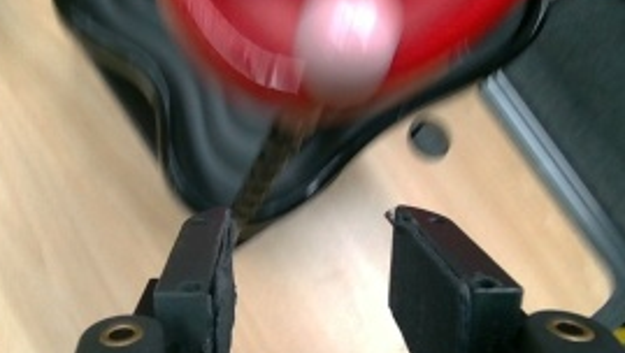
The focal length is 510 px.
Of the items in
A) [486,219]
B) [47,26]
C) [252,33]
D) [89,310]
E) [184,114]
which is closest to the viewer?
[252,33]

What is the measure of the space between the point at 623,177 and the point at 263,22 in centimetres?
149.3

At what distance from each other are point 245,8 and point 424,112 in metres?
0.41

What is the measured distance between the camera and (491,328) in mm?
73

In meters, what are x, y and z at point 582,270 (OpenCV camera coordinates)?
(0.285, 0.101, 0.554)

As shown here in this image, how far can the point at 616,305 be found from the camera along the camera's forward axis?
129.7 centimetres

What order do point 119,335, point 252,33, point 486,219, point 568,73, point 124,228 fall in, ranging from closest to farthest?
point 119,335
point 252,33
point 124,228
point 486,219
point 568,73

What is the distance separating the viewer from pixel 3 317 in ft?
1.29

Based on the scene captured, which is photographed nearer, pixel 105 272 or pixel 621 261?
pixel 105 272

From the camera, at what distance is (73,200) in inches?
17.25

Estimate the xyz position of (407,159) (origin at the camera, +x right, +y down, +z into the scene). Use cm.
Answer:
(9.8, -1.7, 53.9)

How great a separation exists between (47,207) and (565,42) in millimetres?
1480

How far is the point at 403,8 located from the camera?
0.18 meters

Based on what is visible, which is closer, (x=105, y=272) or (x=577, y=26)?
(x=105, y=272)

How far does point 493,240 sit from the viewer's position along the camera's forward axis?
1.763 feet

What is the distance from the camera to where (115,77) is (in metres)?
0.48

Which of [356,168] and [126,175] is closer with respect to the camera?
[126,175]

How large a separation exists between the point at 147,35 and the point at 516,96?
1.21 meters

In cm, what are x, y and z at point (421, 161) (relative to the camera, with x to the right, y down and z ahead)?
(11.3, -1.5, 54.3)

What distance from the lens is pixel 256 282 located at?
0.46 metres

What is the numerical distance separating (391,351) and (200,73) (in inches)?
12.03

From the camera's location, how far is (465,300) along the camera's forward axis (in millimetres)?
72

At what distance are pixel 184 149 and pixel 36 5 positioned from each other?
256mm
